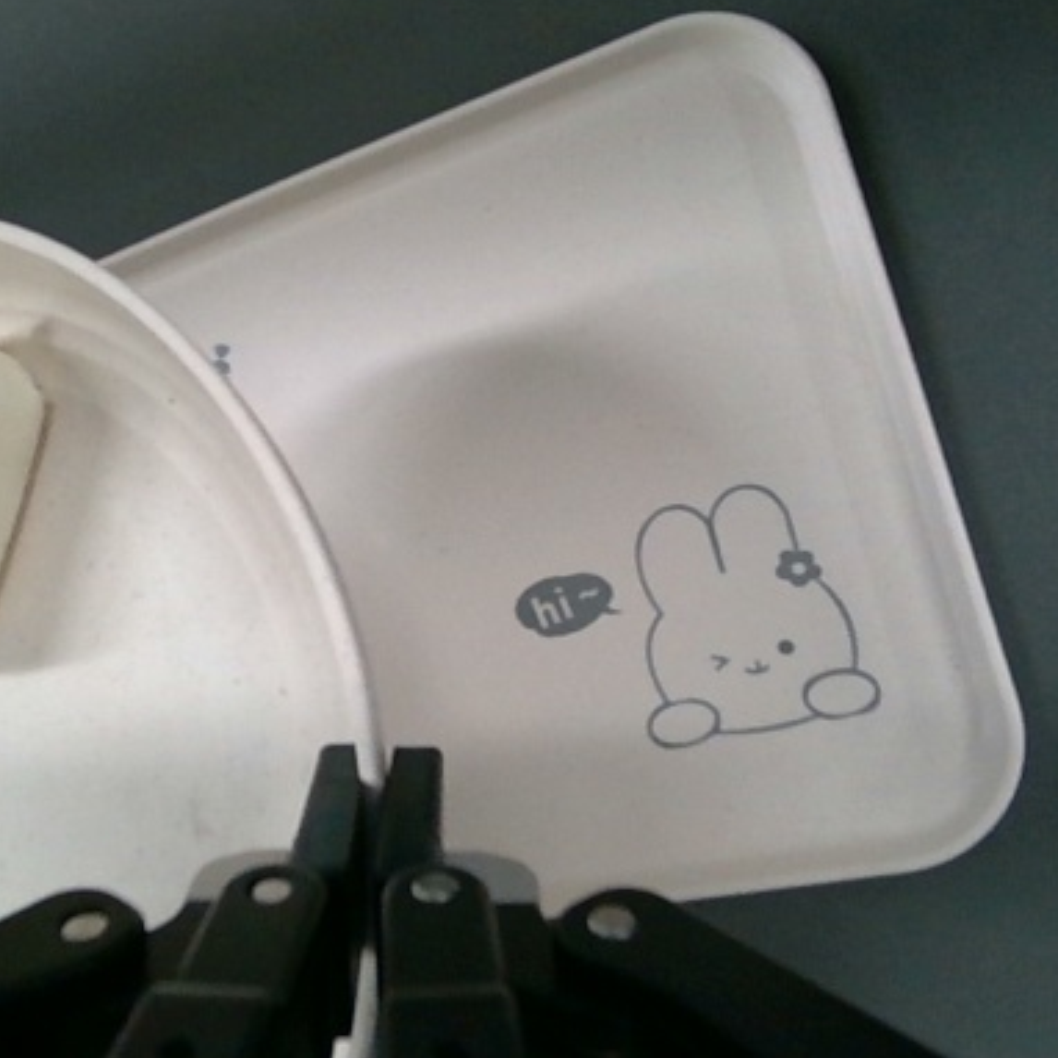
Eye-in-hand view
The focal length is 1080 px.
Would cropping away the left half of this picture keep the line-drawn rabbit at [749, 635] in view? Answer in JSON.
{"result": "yes"}
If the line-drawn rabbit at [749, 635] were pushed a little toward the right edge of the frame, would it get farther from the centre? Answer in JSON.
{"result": "yes"}
